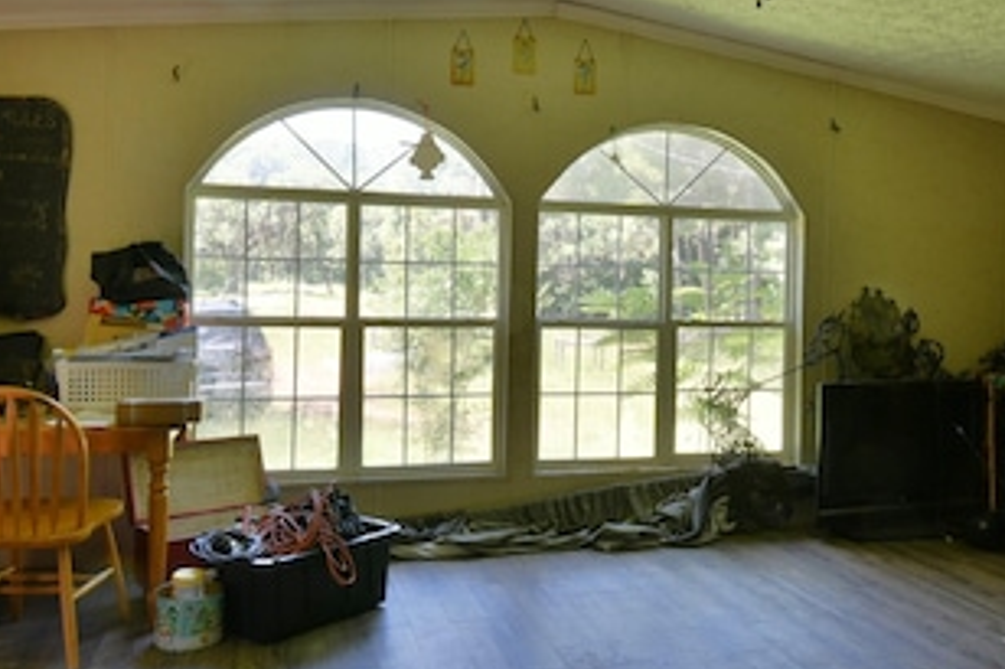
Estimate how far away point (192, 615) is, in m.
3.29
